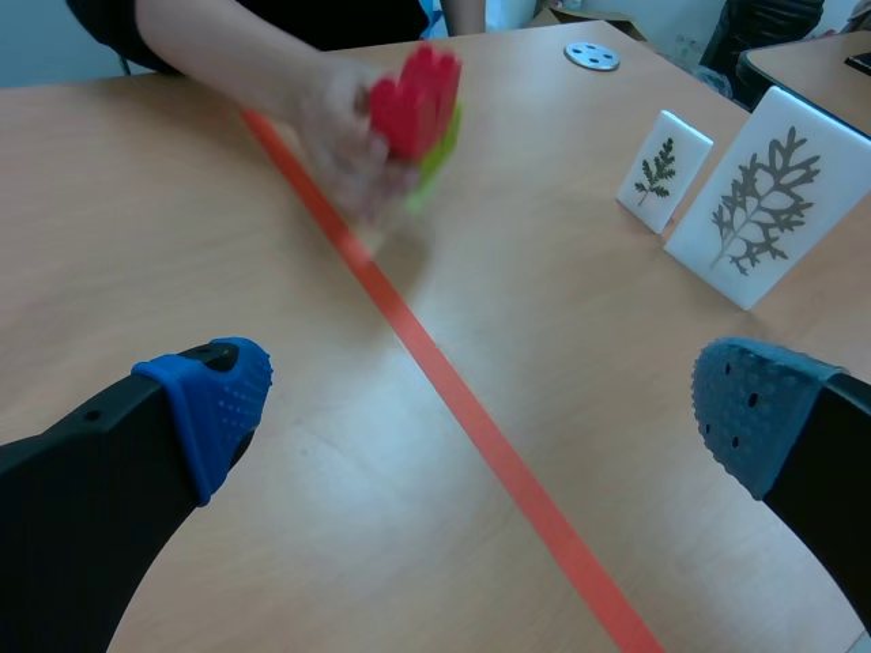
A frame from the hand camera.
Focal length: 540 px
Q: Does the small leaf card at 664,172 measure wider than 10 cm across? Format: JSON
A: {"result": false}
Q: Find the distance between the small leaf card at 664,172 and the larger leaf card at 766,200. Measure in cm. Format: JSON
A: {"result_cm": 9.3}
